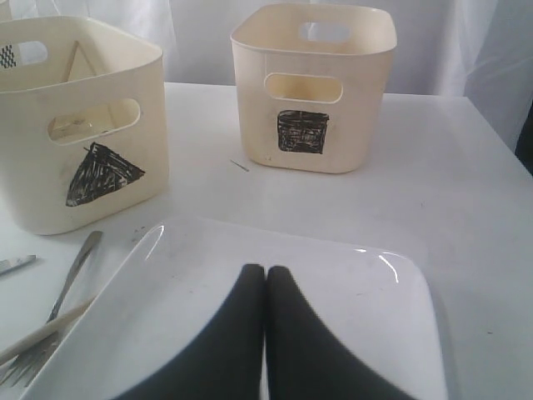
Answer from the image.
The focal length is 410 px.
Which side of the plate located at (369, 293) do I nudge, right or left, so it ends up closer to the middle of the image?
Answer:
right
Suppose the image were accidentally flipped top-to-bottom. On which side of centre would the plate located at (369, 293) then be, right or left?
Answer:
right
